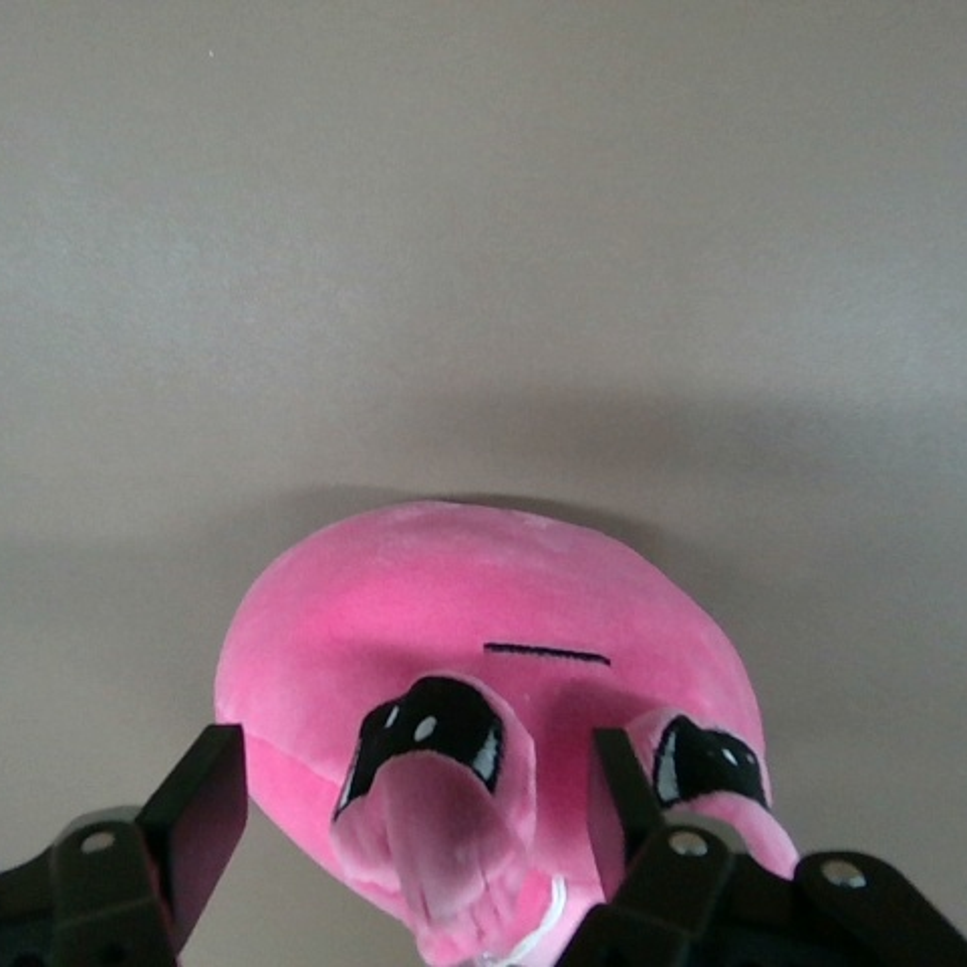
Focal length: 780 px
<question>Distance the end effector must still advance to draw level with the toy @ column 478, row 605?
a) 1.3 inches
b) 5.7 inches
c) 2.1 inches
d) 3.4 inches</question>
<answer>c) 2.1 inches</answer>
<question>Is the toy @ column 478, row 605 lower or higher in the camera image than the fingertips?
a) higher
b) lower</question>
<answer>a) higher</answer>
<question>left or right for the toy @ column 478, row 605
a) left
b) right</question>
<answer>b) right</answer>
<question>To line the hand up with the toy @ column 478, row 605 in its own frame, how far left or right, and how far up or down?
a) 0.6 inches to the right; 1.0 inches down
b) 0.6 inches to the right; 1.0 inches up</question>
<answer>b) 0.6 inches to the right; 1.0 inches up</answer>
